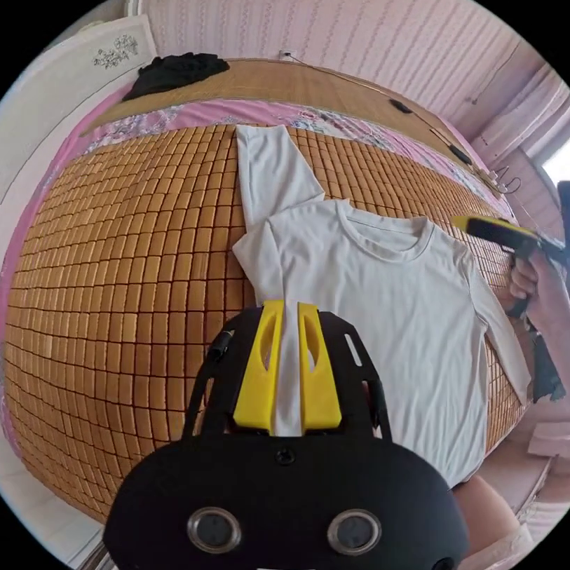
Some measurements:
Quick one: depth of the spot at pixel (x=165, y=188)? Use centimetres. Roughly is fine.
about 36 centimetres
what's the real distance the spot at pixel (x=216, y=329) to the spot at pixel (x=413, y=446)
Use centimetres. Roughly is fine.
about 43 centimetres
Is distance camera to the spot at pixel (x=163, y=401) smaller than 60 centimetres?
yep
From where this photo was taken, how far away is the spot at pixel (x=413, y=446)? Use centimetres. Roughly is fine.
about 25 centimetres
